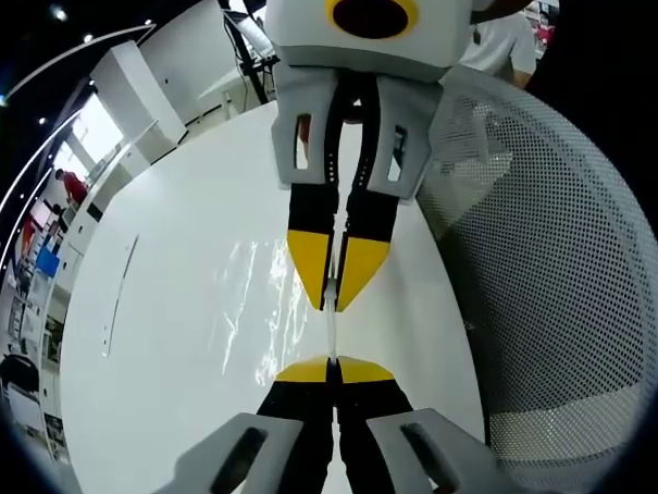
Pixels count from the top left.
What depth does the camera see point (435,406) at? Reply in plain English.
Somewhere near 147 mm.

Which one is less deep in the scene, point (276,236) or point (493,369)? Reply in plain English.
Point (493,369), it seems.

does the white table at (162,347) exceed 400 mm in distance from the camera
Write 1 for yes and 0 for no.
0

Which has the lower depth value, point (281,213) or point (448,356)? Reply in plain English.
Point (448,356) is closest.

